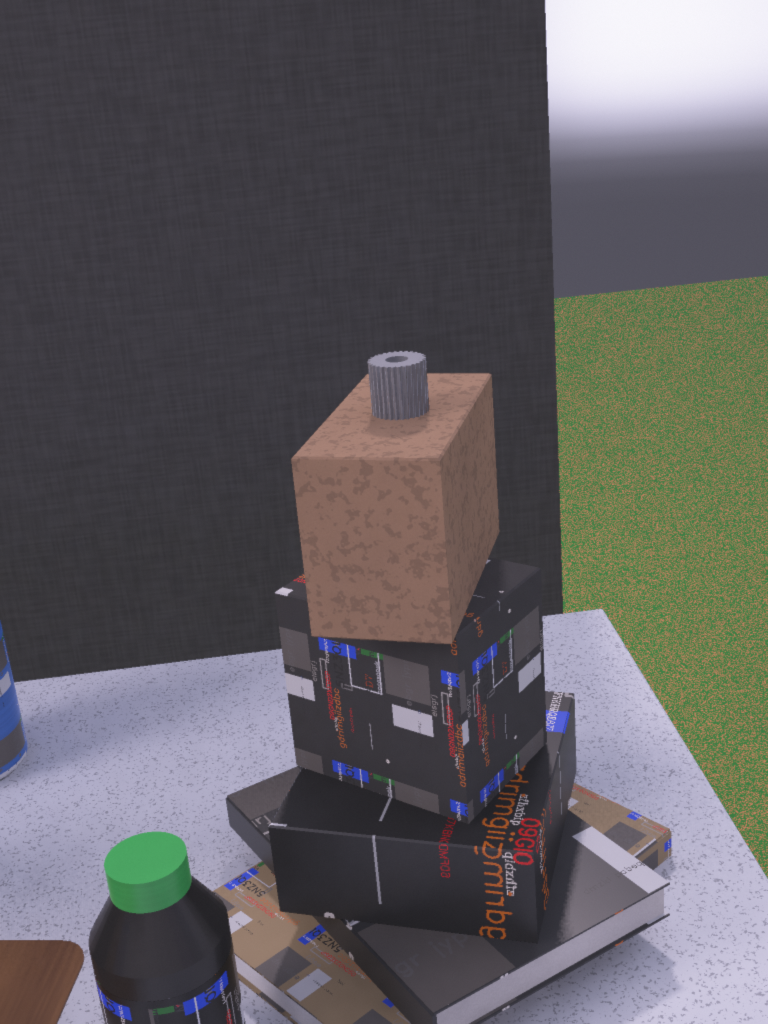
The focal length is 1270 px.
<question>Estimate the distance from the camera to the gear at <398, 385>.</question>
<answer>Depth: 48.1 cm.</answer>
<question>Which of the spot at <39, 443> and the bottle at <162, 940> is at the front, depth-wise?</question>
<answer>Pretty sure it's the bottle at <162, 940>.</answer>
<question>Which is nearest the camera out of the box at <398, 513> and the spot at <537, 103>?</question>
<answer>The box at <398, 513>, I think.</answer>
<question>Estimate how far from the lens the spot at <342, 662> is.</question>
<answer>Close to 51.9 cm.</answer>
